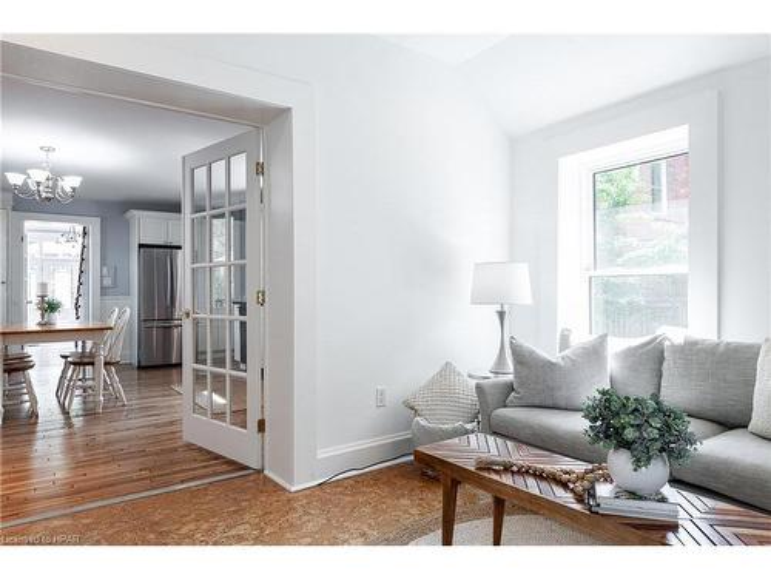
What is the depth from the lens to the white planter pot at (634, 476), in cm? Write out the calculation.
Opposite edges: (606, 466), (669, 476)
Actual size parallel to the image plane: about 18.3 cm
Size in pixels = sqrt((669 - 606)^2 + (476 - 466)^2) = 64 px
Focal length: about 510 px
Distance from the camera = focal length * actual size / size in pixels = 510 * 18.3 / 64 = 145.8 cm
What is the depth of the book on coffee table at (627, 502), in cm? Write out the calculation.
Opposite edges: (586, 496), (679, 506)
Actual size parallel to the image plane: about 26.1 cm
Size in pixels = sqrt((679 - 586)^2 + (506 - 496)^2) = 94 px
Distance from the camera = focal length * actual size / size in pixels = 510 * 26.1 / 94 = 141.6 cm
